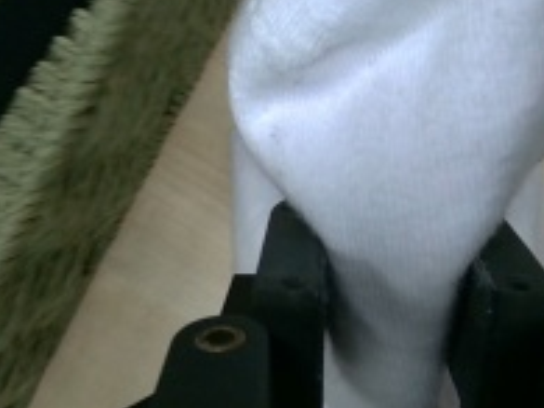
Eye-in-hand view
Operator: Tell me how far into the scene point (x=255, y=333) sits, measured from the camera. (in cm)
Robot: about 7.3 centimetres
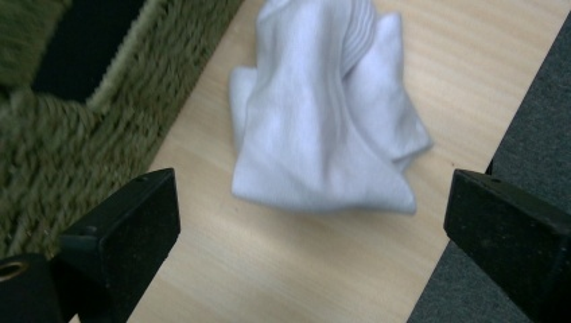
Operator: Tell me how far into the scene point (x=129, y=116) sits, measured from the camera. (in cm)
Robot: about 14.6 centimetres
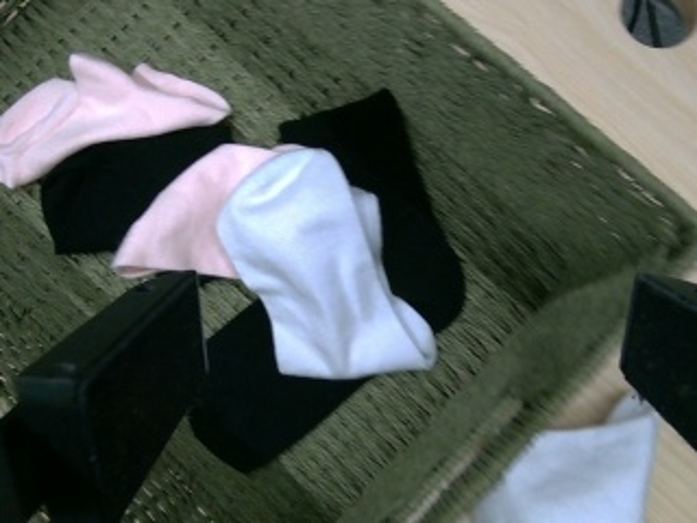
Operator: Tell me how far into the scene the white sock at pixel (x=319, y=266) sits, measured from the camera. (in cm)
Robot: about 24.7 centimetres
